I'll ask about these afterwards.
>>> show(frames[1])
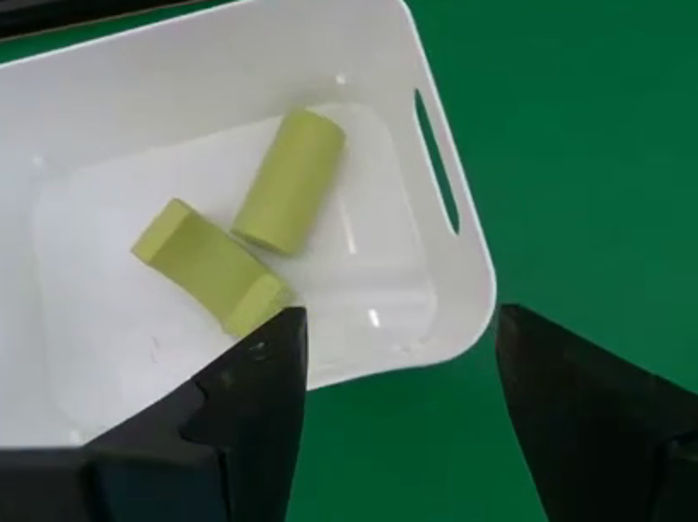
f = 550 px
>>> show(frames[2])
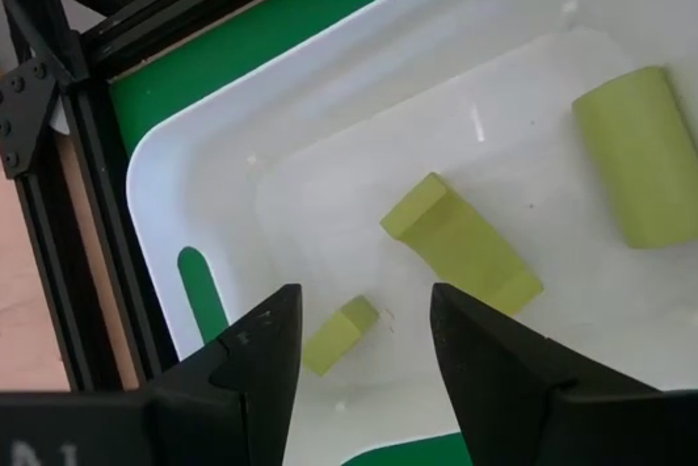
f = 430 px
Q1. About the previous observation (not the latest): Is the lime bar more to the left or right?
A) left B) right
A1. A)

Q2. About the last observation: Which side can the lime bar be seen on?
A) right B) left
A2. A)

